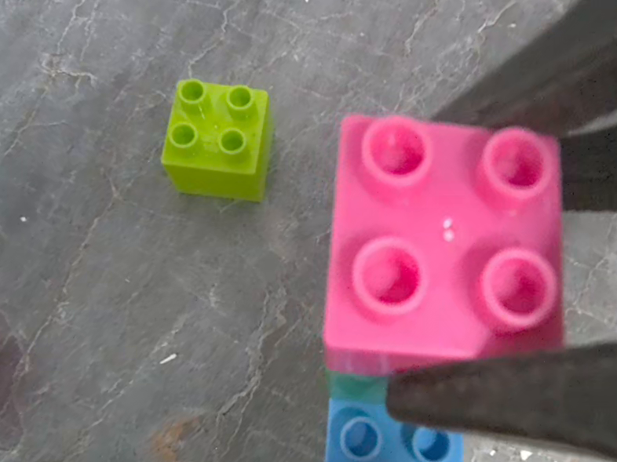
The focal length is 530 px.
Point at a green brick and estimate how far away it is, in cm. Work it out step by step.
Pixel: (218, 140)
Endpoints: (167, 133), (270, 147)
Apparent size = √((270 - 167)² + (147 - 133)²) = 104 px
True size ≈ 3.4 cm
Distance from the camera = focal length × true size / apparent size = 530 × 3.4 / 104 = 17.3 cm
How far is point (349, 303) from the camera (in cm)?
6.8
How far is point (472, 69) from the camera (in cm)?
22.0
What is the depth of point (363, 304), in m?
0.07
